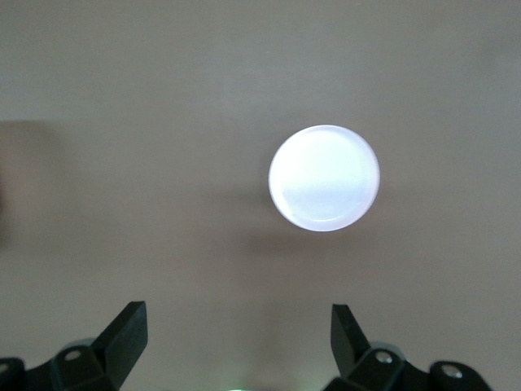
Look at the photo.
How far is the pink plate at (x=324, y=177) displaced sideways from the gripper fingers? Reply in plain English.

The side offset from the fingertips to the pink plate at (x=324, y=177) works out to 12.5 cm to the right.

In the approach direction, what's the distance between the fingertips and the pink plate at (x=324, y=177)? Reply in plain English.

The gripper's remaining advance to be level with the pink plate at (x=324, y=177) is 39.9 cm.

